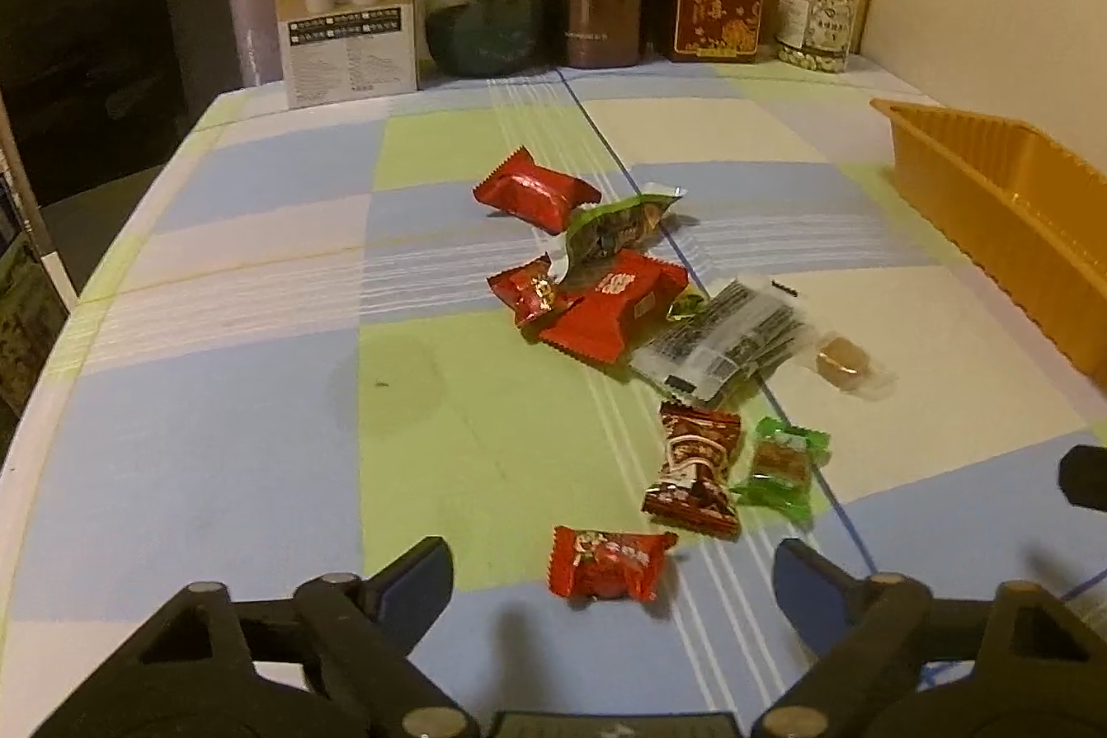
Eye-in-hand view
Question: From the viewpoint of someone standing in front of the camera but facing away from the lens, on which side, left or right, does the green candy located at (784, 467) sit relative to the small red candy located at (611, 563)?
Answer: right

Question: If a robot sorting these two by position mixed up its rule and ordered them left-to-right instead of right-to-left, which comes first, the small red candy located at (611, 563) or the green candy located at (784, 467)?
Answer: the small red candy

Question: Assuming x increases rightward, does the wrapped amber sweet have a smaller x-coordinate than the image's centre pixel?
Answer: no

Question: Looking from the bottom of the picture upward, is the small red candy located at (611, 563) seen later than the wrapped amber sweet?
Answer: no

Question: To drag the wrapped amber sweet toward the middle of the image, which side of it do you hold, left or right?
Answer: left

